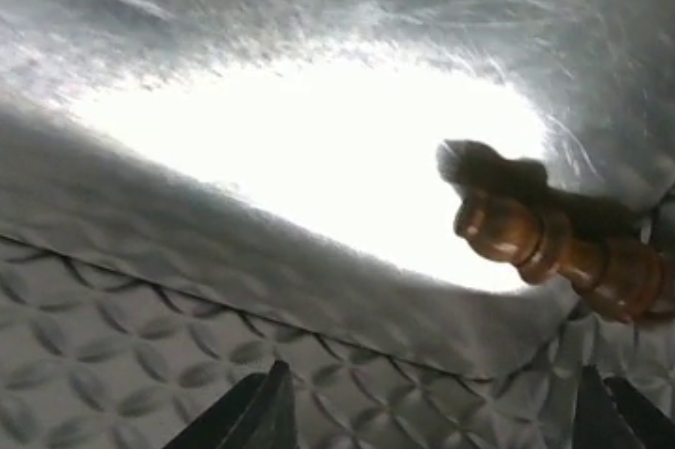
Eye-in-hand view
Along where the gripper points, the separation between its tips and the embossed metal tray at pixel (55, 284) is 3.8 cm.
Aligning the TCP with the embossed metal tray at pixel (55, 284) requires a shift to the left.
